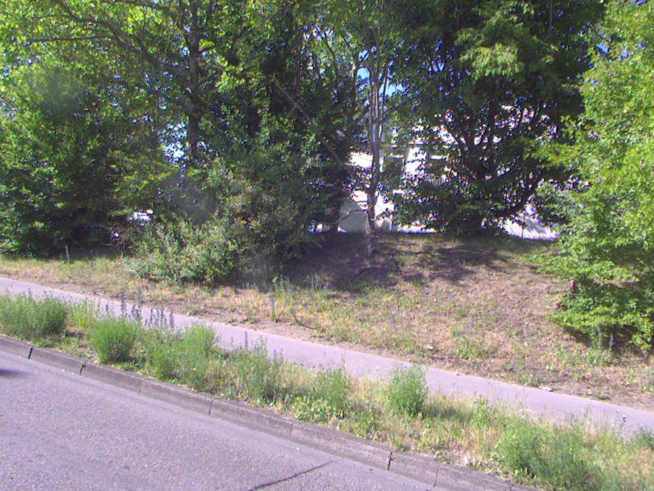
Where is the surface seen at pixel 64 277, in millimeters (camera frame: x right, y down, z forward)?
(-6284, 745, 14946)

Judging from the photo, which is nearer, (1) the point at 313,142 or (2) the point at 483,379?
(2) the point at 483,379

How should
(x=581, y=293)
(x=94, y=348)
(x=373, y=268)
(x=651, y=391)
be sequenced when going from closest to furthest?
(x=94, y=348)
(x=651, y=391)
(x=581, y=293)
(x=373, y=268)

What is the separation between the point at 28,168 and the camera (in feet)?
53.5

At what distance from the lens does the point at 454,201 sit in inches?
608

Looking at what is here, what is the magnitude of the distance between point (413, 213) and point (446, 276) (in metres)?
2.63

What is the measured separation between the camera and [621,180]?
940cm

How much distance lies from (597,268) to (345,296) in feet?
16.1

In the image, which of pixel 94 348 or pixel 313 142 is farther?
pixel 313 142

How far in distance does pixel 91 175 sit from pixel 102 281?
12.5 ft

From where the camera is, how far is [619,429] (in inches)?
231

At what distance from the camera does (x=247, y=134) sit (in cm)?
1586

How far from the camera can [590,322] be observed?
9818mm

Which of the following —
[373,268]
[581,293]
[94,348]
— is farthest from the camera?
[373,268]

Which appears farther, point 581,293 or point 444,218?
point 444,218

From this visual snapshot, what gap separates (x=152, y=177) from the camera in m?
14.1

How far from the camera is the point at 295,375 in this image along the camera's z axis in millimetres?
7268

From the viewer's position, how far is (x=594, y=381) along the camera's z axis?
342 inches

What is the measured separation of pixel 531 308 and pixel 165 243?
8182mm

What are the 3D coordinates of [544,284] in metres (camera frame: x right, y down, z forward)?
(4.26, 0.74, 12.18)

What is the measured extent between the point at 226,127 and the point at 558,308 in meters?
10.3

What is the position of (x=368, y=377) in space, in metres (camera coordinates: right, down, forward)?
(0.49, 1.49, 7.23)

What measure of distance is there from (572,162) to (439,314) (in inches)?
142
